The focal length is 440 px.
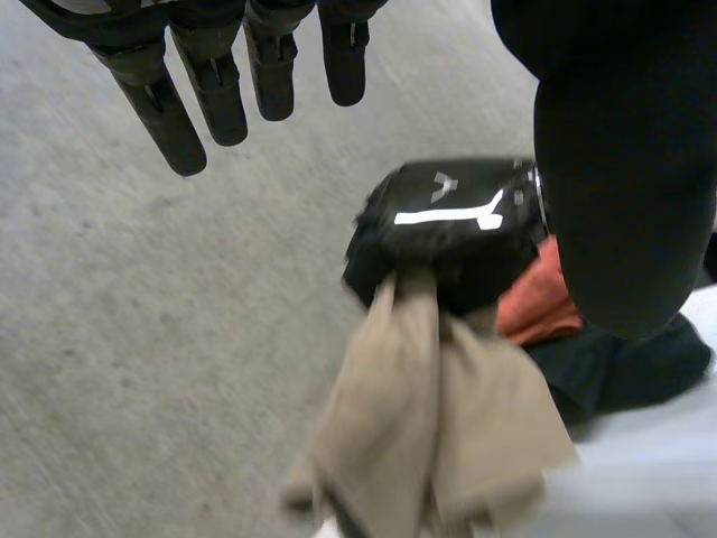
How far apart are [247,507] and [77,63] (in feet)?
2.438

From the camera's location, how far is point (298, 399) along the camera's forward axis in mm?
741

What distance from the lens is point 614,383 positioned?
0.497 meters

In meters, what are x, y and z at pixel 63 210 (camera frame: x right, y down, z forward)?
(-0.419, -0.089, 0.616)

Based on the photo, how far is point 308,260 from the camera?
2.823 ft

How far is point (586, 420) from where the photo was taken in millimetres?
525

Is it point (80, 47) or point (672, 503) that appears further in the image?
point (80, 47)

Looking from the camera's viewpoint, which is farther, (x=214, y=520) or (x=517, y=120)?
(x=517, y=120)

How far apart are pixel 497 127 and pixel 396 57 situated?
1.690 ft

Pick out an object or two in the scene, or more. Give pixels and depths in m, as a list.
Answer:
- orange cloth [543, 302]: 0.533 m
- dark cloth [629, 360]: 0.492 m

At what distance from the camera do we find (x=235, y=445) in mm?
650

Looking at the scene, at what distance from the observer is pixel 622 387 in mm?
494

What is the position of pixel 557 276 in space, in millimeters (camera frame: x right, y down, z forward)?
(228, 4, 506)

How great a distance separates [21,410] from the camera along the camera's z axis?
0.512 metres

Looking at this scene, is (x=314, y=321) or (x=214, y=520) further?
(x=314, y=321)

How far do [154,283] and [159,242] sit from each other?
0.068m

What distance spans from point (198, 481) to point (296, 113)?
0.754 m

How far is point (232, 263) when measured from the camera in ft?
2.472
